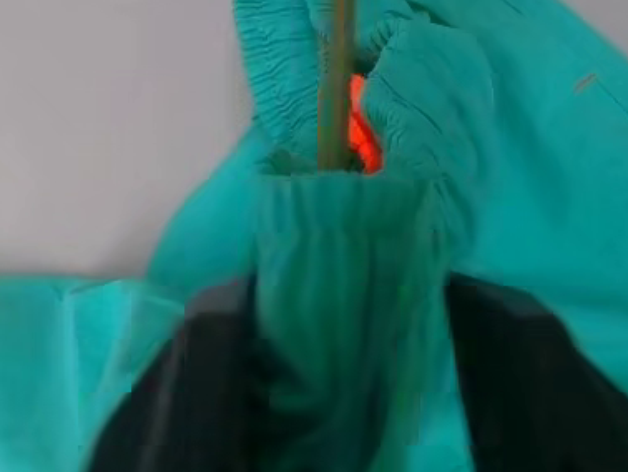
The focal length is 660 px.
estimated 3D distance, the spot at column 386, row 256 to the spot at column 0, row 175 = 234 millimetres
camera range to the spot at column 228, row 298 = 86 millimetres
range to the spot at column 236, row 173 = 237 millimetres
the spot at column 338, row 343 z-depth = 85 millimetres
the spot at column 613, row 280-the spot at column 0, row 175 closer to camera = The spot at column 613, row 280
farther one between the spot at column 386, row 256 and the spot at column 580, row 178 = The spot at column 580, row 178
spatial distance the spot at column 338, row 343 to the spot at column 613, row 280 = 164 millimetres
